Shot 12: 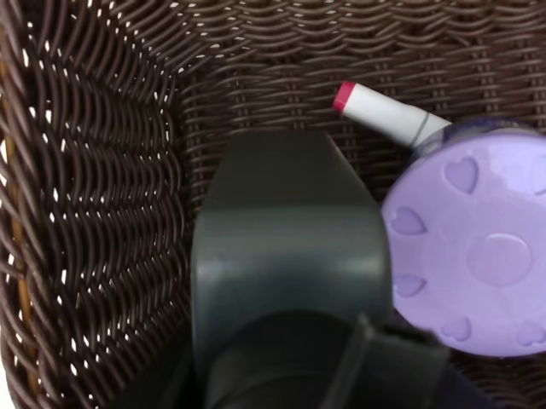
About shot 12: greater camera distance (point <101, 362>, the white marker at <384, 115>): The white marker at <384, 115>.
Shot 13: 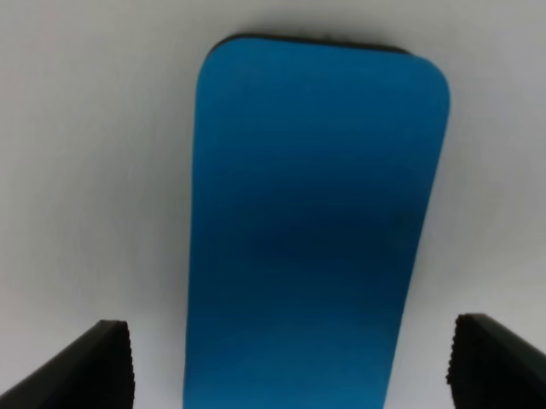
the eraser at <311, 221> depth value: 5 inches.
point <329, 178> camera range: 5 inches.
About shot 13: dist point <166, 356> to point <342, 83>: 3 inches.
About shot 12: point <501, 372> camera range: 8 inches.
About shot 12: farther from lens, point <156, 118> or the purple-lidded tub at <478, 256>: Point <156, 118>.
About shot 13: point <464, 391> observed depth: 5 inches.
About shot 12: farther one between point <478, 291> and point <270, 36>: Point <270, 36>.
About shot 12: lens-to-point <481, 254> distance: 6 inches.
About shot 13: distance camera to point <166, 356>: 6 inches.
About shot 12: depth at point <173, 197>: 9 inches.
